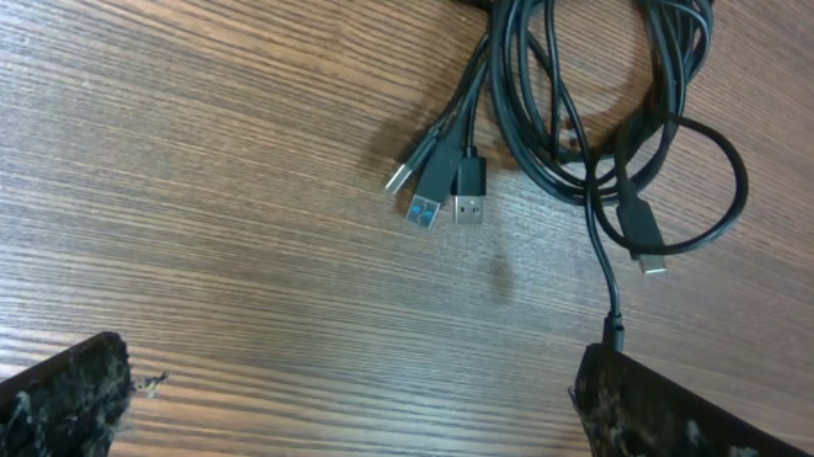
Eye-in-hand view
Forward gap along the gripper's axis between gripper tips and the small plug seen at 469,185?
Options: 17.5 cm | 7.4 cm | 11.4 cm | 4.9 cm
11.4 cm
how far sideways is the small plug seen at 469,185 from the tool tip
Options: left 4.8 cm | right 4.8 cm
right 4.8 cm
